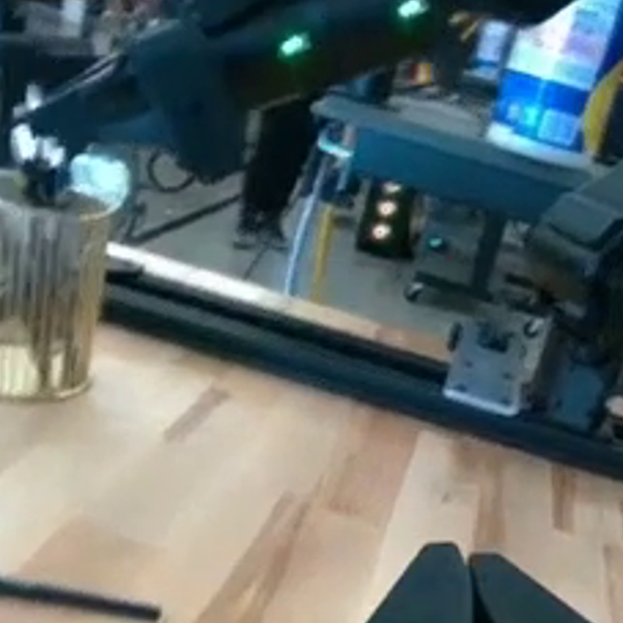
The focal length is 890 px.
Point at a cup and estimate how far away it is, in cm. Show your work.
Pixel: (31, 281)
Edge pixels: (29, 400), (38, 200)
Apparent size = √((38 - 29)² + (400 - 200)²) = 200 px
Physical size ≈ 10.5 cm
Distance = focal length · physical size / apparent size = 890 · 10.5 / 200 = 46.7 cm
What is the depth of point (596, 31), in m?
0.796
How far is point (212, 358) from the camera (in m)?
0.585
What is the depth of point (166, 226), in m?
3.422
